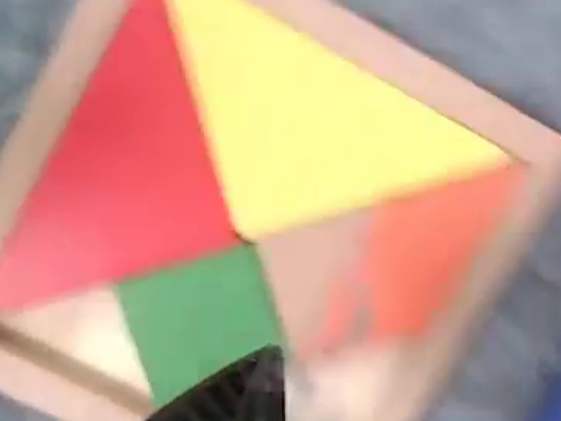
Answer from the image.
Query: What's the z-distance of the tray near (28, 131) from the camera?
A) 17.9 centimetres
B) 12.3 centimetres
Result: A
Query: Estimate how far from the lens pixel (306, 286) is.
A) 17.7 centimetres
B) 37.1 centimetres
Result: A
Query: distance camera pixel (550, 314)
A) 31.1 centimetres
B) 18.3 centimetres
Result: B
Query: How distant is the tray near (28, 131) from pixel (306, 286)?
A) 4.7 centimetres
B) 7.7 centimetres
Result: B
